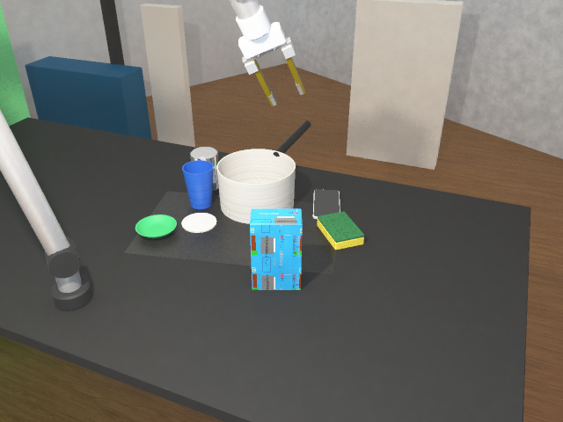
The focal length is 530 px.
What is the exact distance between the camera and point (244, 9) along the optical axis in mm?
939

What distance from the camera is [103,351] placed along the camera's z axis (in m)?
0.962

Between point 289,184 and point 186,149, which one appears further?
point 186,149

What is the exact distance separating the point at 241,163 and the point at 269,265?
1.458 feet

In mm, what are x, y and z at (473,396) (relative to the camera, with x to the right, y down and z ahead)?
(315, 305, 884)

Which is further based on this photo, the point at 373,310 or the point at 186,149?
the point at 186,149

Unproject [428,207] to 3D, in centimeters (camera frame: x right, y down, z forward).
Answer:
(38.1, -0.8, 139.5)

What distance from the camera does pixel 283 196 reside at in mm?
1318

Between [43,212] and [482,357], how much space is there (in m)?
0.829

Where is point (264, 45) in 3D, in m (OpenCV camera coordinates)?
(-0.033, -0.313, 1.001)

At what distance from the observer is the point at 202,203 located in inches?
54.23

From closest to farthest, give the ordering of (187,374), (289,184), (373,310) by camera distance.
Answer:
(187,374) < (373,310) < (289,184)

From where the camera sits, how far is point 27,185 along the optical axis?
2.988 ft

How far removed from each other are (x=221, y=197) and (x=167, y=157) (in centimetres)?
38.7

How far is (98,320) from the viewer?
1.031m

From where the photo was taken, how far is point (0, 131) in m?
0.849

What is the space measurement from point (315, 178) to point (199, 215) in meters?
0.371

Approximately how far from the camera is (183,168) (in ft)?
4.429

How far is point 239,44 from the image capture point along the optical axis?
0.998 m

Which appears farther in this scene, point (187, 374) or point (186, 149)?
point (186, 149)

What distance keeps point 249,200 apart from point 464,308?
539 mm

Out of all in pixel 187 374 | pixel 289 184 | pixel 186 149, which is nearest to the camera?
pixel 187 374

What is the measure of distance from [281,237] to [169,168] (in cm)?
67.1
